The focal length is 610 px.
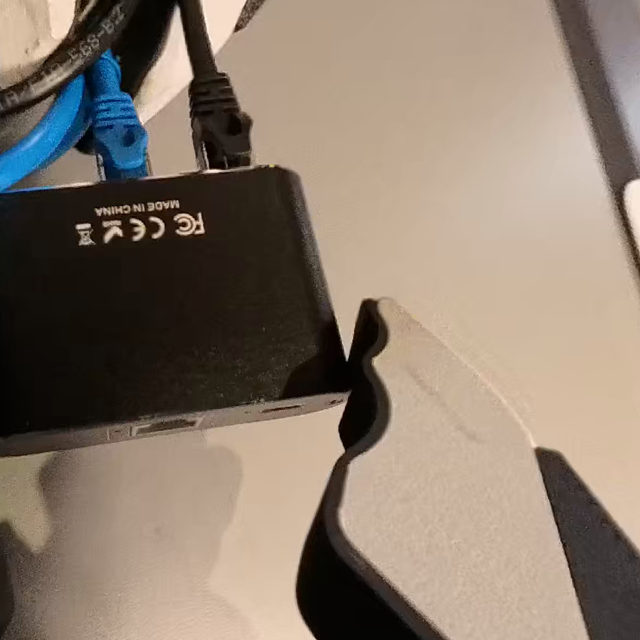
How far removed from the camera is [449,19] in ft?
1.228

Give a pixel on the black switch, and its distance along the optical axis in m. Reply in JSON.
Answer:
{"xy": [139, 294], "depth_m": 0.114}

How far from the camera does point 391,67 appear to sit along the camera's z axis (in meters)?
0.321

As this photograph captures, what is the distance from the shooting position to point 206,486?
0.579ft

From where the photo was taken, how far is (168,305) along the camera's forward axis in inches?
4.53

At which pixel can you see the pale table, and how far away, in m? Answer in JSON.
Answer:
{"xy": [421, 129], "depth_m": 0.318}

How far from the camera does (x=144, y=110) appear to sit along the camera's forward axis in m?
0.158

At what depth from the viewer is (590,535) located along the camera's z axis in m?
0.084

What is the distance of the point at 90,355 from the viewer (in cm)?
10.6
